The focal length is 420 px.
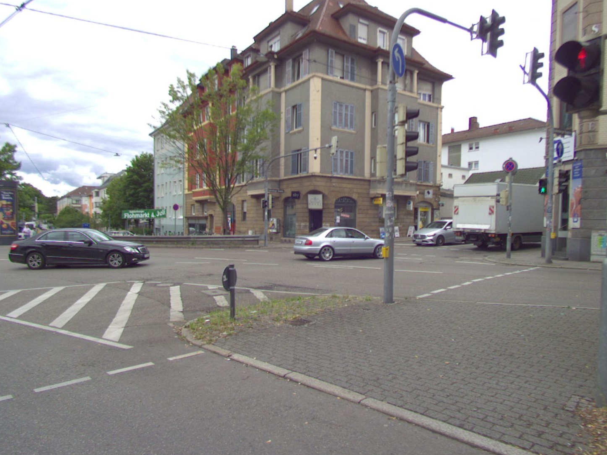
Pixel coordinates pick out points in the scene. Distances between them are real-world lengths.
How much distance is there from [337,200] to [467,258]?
1253 cm

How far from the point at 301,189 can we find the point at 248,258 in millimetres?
11161

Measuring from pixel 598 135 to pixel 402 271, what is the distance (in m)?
9.06

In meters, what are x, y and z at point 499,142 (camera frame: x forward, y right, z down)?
(57.18, 26.75, -11.22)

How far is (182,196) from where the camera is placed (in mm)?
50848

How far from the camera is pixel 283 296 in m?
9.61

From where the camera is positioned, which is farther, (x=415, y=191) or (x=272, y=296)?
(x=415, y=191)

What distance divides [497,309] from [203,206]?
4182cm

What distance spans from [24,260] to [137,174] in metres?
54.3

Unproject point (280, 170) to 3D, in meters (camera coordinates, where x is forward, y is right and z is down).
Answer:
(32.15, -1.77, -4.24)

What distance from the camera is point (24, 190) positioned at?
36351mm

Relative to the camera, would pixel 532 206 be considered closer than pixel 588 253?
No

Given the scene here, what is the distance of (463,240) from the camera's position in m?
22.2

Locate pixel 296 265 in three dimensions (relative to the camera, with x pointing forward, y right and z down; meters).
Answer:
(16.12, -0.28, 1.43)

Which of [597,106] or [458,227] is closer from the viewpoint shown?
[597,106]

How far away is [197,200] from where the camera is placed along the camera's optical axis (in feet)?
147

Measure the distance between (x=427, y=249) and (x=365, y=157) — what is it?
1021 cm

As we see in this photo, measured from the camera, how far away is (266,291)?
34.2 ft

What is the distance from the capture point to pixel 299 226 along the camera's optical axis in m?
30.0

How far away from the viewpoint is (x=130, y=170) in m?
66.0

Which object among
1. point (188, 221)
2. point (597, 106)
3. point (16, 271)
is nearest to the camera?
point (597, 106)

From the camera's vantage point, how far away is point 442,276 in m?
12.1

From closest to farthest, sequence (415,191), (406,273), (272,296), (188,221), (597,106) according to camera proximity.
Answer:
1. (597,106)
2. (272,296)
3. (406,273)
4. (415,191)
5. (188,221)
